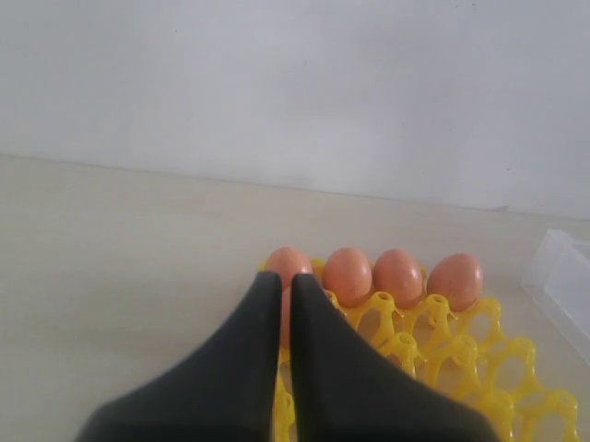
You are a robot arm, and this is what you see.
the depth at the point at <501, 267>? around 0.538 meters
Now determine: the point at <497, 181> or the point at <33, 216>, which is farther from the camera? the point at <497, 181>
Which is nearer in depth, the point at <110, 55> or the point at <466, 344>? the point at <466, 344>
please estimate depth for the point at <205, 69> around 0.554 meters
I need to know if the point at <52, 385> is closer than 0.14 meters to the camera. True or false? false
